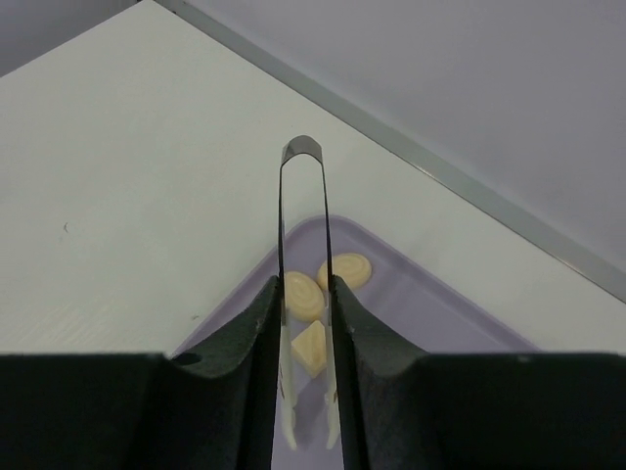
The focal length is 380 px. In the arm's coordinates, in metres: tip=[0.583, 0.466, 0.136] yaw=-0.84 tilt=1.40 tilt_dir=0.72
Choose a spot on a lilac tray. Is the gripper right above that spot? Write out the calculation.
Lilac tray: at (409, 299)
Going straight down, the gripper lands at: (302, 352)
Gap right in the image: about 0.074 m
Gap up in the image: about 0.037 m
Image right, in the arm's axes = (cos(yaw), sin(yaw)) = (cos(-0.84), sin(-0.84)) = (0.667, -0.745)
Image up, in the arm's axes = (-sin(yaw), cos(yaw)) = (0.745, 0.667)
Move = gap right * image right + gap up * image up = 0.074 * (0.667, -0.745) + 0.037 * (0.745, 0.667) = (0.077, -0.030) m
New position = tip + move = (0.583, 0.466) + (0.077, -0.030) = (0.660, 0.436) m
Length of the move = sqrt(0.077^2 + (-0.030)^2) = 0.083 m
Lined up (within 0.02 m)? 0.083 >= 0.02, so no
